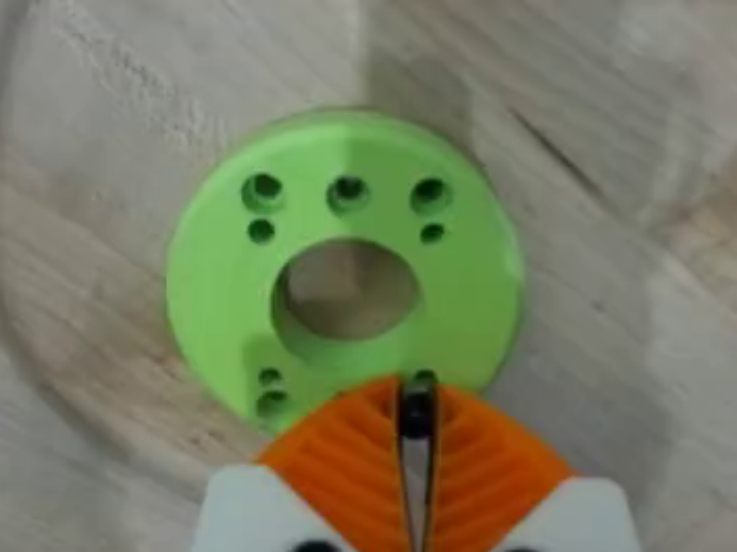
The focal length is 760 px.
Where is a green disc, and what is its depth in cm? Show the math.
Pixel: (342, 176)
Endpoints: (167, 299), (511, 226)
Apparent size = √((511 - 167)² + (299 - 226)²) = 352 px
Actual size ≈ 8.4 cm
Distance = focal length × actual size / apparent size = 760 × 8.4 / 352 = 18.1 cm
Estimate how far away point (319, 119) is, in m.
0.170
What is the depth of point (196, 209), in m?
0.173
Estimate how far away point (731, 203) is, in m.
0.197
